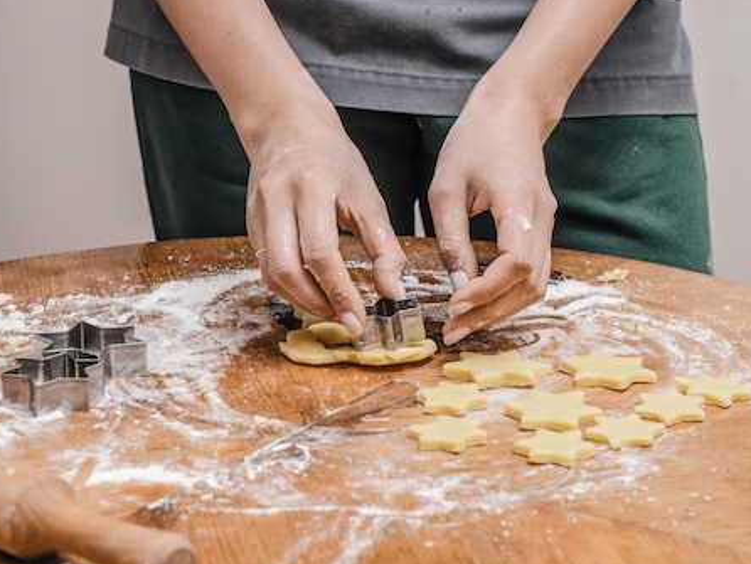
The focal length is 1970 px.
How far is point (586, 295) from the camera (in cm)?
142.1
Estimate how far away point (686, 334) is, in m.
1.33
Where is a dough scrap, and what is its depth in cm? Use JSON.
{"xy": [367, 356], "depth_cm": 127.2}
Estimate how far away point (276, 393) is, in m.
1.23
